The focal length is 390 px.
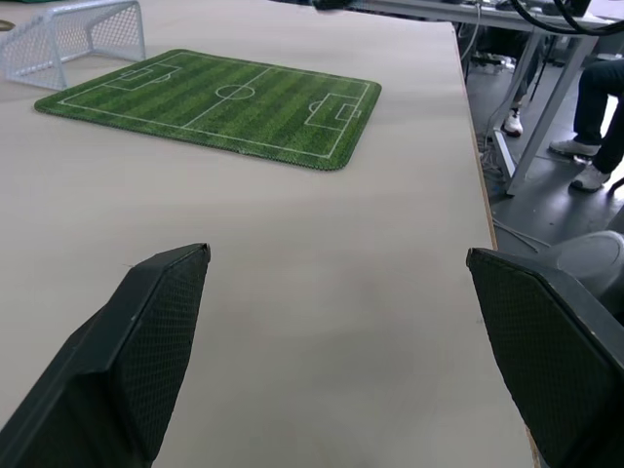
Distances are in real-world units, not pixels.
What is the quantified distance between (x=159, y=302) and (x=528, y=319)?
0.231 feet

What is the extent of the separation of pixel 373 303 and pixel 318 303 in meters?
0.022

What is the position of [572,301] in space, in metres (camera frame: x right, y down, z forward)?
(0.046, 0.012, 0.067)

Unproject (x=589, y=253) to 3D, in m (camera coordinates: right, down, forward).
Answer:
(0.281, 0.018, 0.385)

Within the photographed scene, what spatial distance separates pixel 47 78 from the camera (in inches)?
11.53

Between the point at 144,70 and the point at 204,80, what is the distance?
55mm

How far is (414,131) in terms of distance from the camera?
0.966 feet

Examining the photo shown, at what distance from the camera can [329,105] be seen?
30.9cm

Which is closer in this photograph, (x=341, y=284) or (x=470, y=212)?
(x=341, y=284)

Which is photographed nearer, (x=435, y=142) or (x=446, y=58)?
(x=435, y=142)

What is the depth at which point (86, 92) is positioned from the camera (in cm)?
28.3

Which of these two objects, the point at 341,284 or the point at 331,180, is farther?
the point at 331,180

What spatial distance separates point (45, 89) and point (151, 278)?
30.0 centimetres

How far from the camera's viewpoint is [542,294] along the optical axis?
0.232 ft

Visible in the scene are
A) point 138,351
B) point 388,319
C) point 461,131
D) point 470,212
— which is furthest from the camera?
point 461,131

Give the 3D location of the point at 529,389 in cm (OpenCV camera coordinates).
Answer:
(4.3, 3.0, 7.4)

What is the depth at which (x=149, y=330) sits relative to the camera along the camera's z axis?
0.066 metres

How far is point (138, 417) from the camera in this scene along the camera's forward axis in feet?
0.205

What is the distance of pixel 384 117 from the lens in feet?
1.018

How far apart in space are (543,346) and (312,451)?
0.067 metres

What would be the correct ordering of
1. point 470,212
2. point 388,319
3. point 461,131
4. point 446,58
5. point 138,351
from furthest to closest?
1. point 446,58
2. point 461,131
3. point 470,212
4. point 388,319
5. point 138,351

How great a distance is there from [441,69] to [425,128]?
7.24 inches

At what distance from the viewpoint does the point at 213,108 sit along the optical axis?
282 mm
